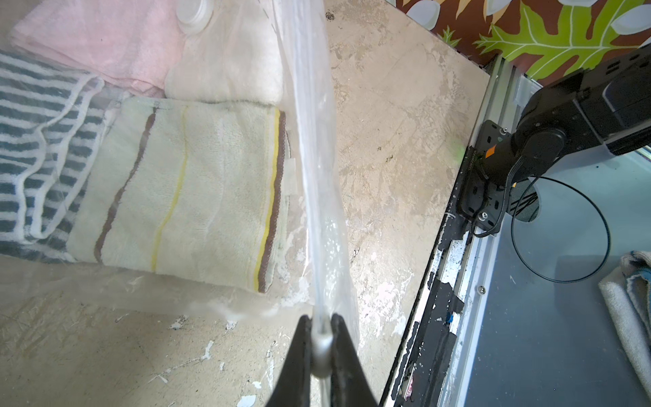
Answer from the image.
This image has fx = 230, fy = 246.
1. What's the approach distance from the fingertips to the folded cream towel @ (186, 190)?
Roughly 13.6 centimetres.
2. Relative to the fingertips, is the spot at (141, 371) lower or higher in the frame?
In the frame, the spot at (141, 371) appears lower than the fingertips.
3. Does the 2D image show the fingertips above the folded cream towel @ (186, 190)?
No.
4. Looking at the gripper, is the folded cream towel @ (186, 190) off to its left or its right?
Left, judging by the image.
